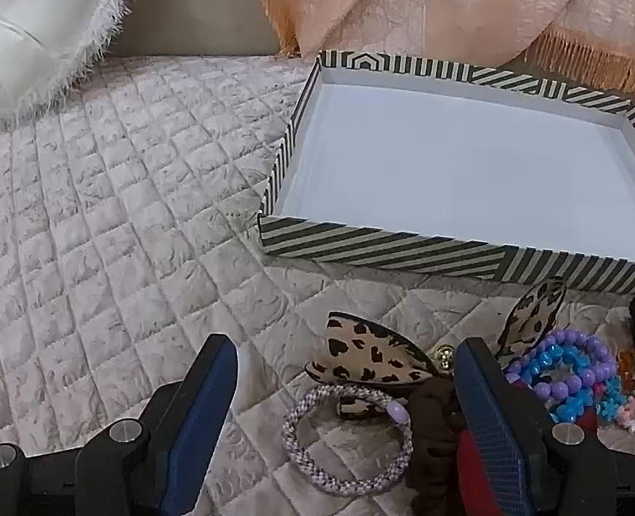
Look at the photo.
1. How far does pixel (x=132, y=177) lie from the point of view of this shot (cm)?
34.4
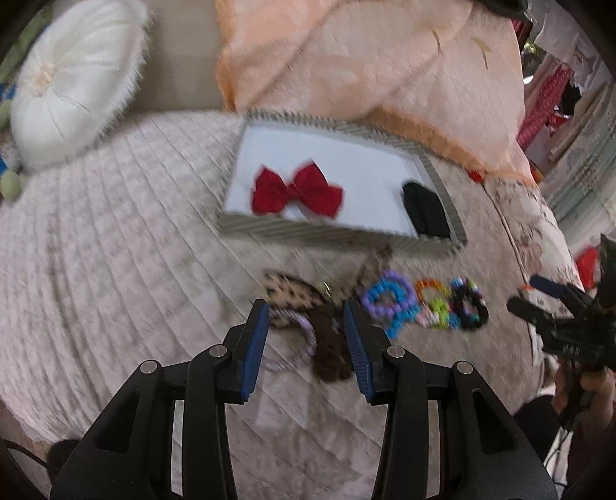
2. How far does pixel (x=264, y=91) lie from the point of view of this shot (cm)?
36.4
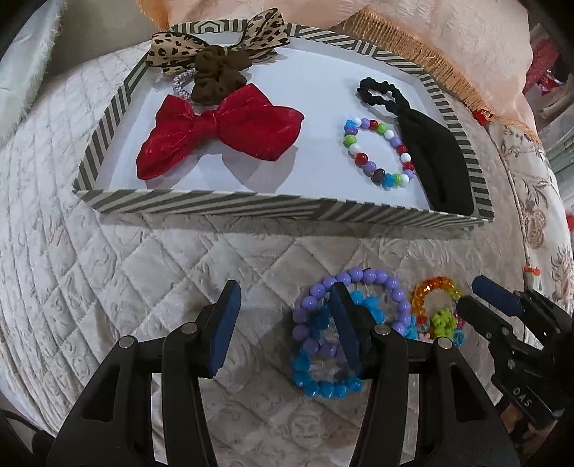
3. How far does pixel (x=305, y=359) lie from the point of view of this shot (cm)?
11.1
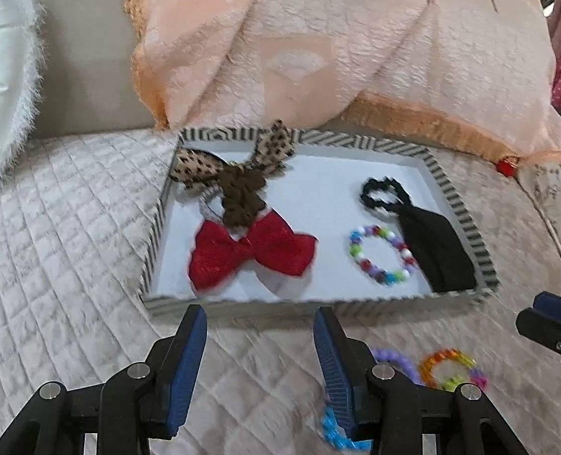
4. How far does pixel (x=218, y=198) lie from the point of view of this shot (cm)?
32.3
